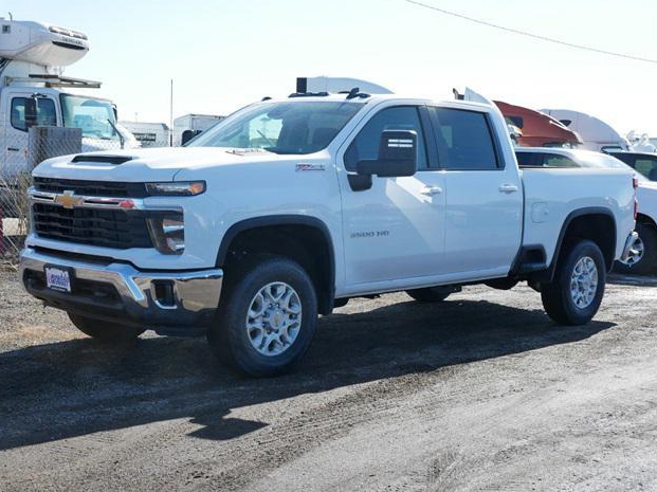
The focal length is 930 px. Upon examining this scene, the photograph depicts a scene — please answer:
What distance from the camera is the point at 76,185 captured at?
20.6 ft

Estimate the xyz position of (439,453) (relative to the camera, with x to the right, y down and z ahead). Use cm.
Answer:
(60, 112, 502)

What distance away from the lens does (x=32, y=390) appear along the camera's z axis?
5997mm

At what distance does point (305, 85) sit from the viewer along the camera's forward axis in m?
8.91

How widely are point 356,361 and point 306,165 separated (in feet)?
5.38

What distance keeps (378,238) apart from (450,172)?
103cm

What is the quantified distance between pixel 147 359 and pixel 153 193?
5.41 feet

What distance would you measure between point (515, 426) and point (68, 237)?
3.24 metres

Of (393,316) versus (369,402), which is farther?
(393,316)

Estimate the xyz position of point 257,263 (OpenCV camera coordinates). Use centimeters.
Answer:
(-49, 12, 640)

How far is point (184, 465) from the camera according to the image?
15.4 ft

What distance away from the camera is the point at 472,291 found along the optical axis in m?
11.5

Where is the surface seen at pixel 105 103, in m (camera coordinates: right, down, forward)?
(-4.09, -2.61, 17.02)

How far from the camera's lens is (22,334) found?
7681 millimetres

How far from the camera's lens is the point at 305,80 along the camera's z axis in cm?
901

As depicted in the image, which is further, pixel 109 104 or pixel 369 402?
pixel 109 104

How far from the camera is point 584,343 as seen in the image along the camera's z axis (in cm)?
823

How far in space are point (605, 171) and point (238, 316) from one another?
469 cm

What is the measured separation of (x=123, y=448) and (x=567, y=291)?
5232 mm

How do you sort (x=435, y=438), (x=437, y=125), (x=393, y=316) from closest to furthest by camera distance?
(x=435, y=438), (x=437, y=125), (x=393, y=316)

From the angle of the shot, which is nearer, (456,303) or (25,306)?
(25,306)

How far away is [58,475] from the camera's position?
451 centimetres

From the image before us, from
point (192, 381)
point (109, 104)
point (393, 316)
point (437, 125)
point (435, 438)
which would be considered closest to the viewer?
point (435, 438)
